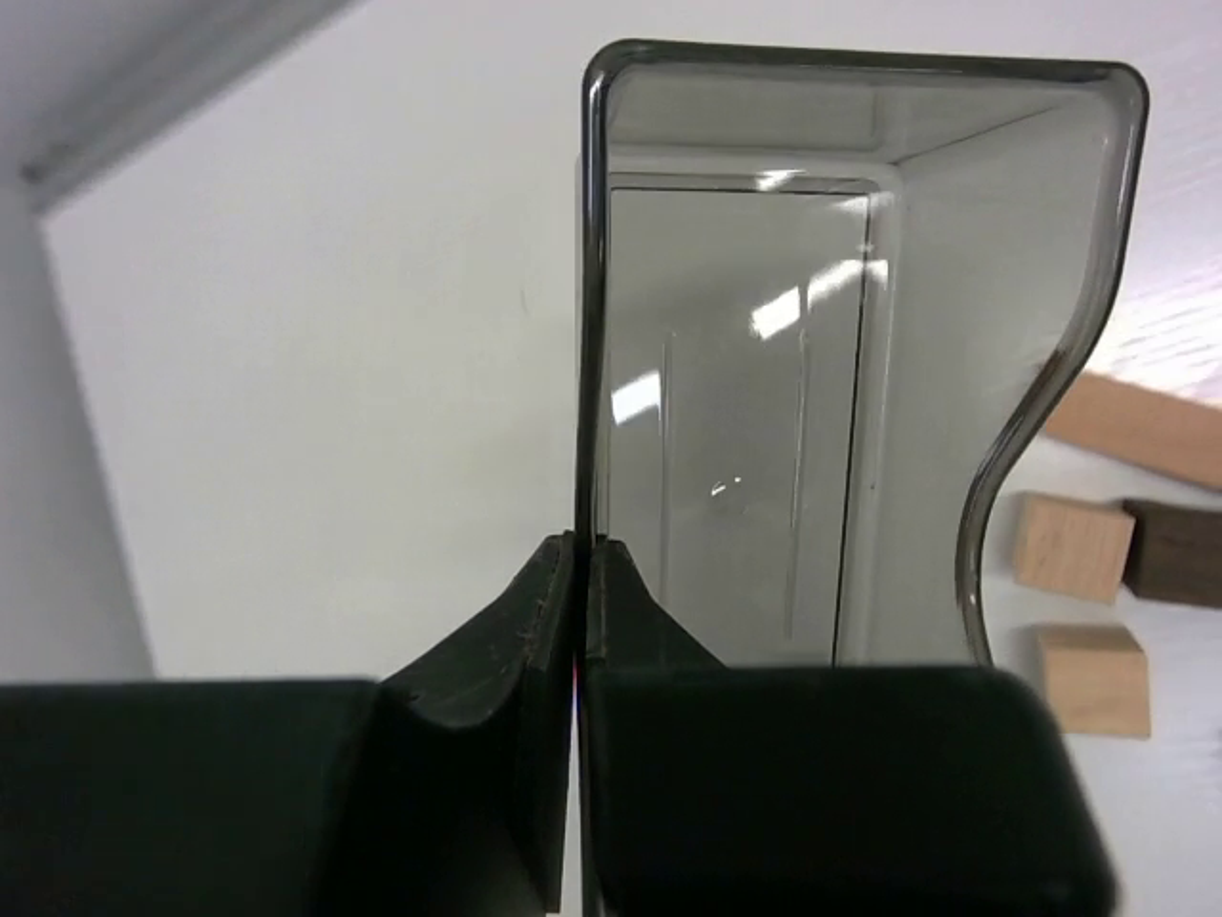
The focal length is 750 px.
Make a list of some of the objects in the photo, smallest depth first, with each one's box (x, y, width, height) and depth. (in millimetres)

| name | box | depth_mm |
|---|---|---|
| dark brown wooden block | [1123, 501, 99, 107] | 234 |
| light wooden block | [1014, 493, 120, 111] | 244 |
| light wooden block | [1037, 625, 114, 112] | 244 |
| long brown wooden block | [1044, 374, 178, 115] | 244 |

